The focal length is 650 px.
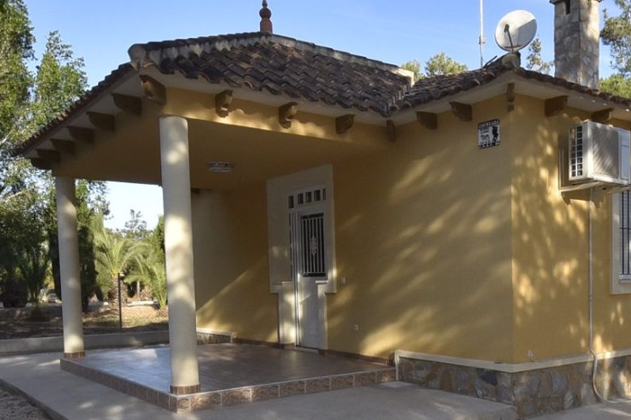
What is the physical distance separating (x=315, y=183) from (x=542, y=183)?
3638 millimetres

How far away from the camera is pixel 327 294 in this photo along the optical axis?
8.95 meters

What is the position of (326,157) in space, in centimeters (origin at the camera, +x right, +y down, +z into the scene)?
(21, -64, 877)

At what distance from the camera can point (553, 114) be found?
6.66 meters

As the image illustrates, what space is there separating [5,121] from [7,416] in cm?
1055

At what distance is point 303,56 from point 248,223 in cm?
317

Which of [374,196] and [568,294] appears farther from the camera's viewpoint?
[374,196]

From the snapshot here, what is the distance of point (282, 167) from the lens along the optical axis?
376 inches

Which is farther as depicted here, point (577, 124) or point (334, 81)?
point (334, 81)

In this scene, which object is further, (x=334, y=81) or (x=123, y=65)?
(x=334, y=81)

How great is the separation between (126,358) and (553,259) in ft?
20.4

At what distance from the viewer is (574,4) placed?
8573 mm

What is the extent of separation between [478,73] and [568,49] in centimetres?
256

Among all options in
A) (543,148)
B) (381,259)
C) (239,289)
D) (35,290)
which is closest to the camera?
(543,148)

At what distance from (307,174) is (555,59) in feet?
12.3

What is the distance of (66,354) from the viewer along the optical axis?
9940 millimetres

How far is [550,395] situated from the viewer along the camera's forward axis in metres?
6.29

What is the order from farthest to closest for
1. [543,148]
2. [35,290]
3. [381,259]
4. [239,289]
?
[35,290]
[239,289]
[381,259]
[543,148]

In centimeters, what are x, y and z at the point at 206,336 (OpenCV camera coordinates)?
(-190, 236, 1213)

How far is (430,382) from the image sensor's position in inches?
275

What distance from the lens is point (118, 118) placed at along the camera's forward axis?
7.84 meters

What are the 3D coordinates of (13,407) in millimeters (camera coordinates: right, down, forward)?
(-3308, 2266, 7713)

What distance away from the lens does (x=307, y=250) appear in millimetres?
9623
